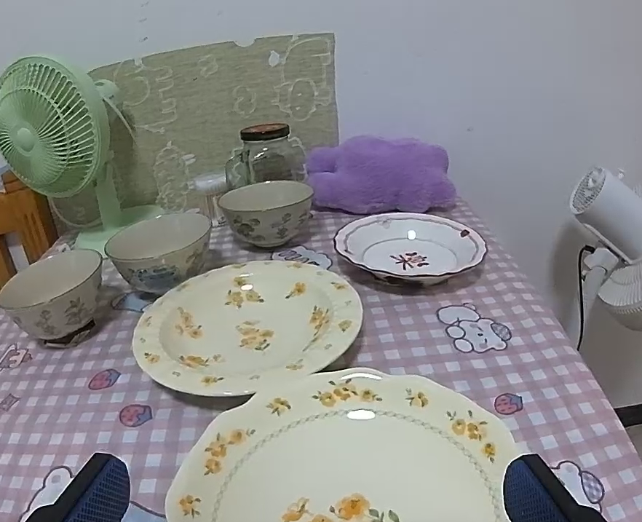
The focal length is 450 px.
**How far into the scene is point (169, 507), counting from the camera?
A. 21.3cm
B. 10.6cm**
A

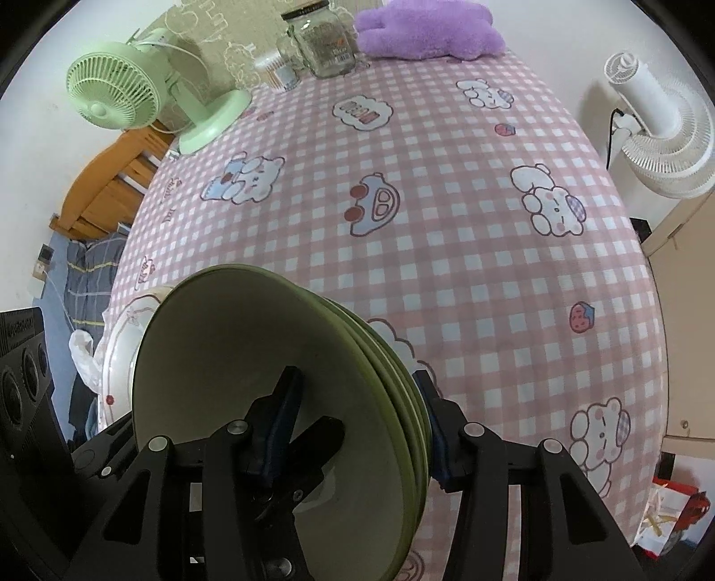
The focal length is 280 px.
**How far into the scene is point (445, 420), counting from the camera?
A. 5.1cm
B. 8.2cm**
B

